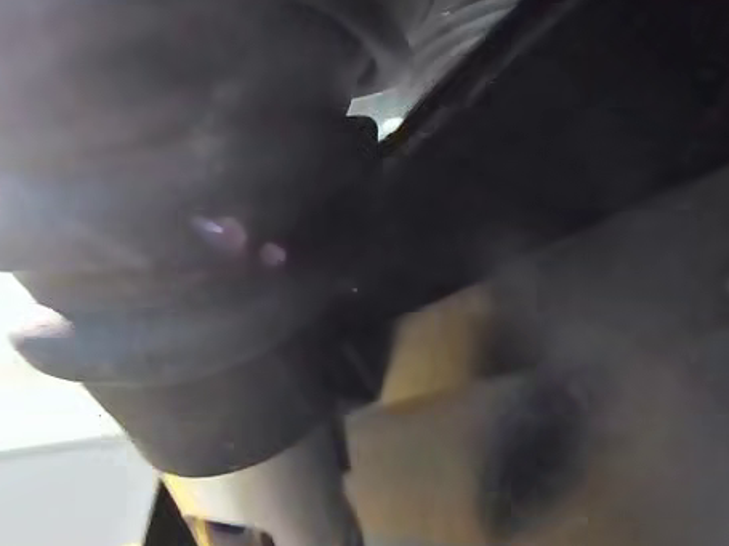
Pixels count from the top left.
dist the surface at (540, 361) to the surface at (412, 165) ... 4.4 centimeters.
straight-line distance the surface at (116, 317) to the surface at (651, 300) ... 7.8 centimeters.
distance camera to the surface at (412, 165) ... 9.6 centimeters.
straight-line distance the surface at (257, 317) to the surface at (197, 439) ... 2.2 centimeters.
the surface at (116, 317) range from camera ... 6.4 centimeters.
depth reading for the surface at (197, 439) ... 7.3 centimeters.
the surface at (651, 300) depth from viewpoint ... 7.4 centimeters.
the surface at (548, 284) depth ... 8.3 centimeters.
